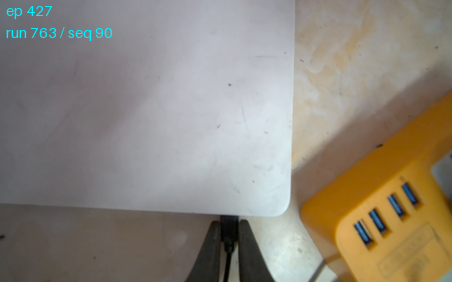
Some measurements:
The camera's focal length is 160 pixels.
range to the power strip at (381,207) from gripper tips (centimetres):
7.9
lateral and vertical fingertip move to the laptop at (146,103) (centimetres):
left 4.6 and up 6.5
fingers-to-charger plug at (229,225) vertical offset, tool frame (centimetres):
up 0.5
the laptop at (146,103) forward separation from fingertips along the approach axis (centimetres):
2.6
